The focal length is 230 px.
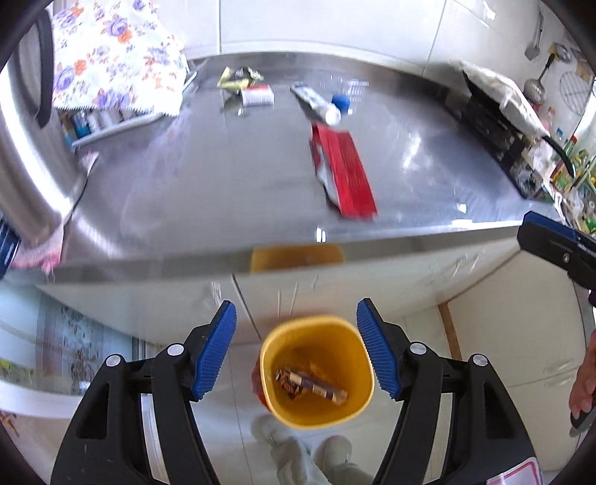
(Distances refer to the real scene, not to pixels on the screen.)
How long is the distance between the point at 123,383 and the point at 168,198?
0.188m

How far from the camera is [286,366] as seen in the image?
0.548m

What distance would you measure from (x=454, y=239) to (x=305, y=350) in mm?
472

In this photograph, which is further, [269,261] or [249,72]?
[249,72]

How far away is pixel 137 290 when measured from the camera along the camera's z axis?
25.9 cm

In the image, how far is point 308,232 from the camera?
19.1 centimetres

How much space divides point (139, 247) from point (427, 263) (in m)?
0.389

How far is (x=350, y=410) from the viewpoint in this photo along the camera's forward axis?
1.161 feet

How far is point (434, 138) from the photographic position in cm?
32.4

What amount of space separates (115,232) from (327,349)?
1.763 feet

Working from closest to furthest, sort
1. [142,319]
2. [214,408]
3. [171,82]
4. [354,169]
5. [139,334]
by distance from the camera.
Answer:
1. [354,169]
2. [171,82]
3. [142,319]
4. [139,334]
5. [214,408]

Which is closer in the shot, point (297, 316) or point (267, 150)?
point (267, 150)

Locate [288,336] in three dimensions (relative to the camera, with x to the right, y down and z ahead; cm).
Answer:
(-1.6, 19.4, 46.2)

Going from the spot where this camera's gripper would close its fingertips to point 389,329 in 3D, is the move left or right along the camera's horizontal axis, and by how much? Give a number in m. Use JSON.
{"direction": "right", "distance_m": 0.040}

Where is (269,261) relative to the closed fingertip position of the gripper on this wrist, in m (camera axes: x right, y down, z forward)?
(-0.023, -0.021, 0.070)

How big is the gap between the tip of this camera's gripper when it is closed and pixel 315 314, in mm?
382

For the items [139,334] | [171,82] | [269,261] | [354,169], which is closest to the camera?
[269,261]

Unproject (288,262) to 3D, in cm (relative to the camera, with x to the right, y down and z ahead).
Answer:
(-0.7, 1.6, 20.9)

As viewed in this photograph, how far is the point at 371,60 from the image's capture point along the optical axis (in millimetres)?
447

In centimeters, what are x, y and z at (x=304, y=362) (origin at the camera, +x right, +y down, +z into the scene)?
(2.3, 31.0, 55.3)

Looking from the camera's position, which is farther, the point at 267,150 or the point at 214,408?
the point at 214,408

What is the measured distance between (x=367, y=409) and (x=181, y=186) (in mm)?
967

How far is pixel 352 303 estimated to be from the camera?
46.2 centimetres

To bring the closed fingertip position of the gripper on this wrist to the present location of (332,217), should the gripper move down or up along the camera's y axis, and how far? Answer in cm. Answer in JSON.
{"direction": "up", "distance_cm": 5.9}

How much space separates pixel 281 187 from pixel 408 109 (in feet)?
1.277

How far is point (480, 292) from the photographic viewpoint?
2.276ft

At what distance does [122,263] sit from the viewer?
0.165 metres
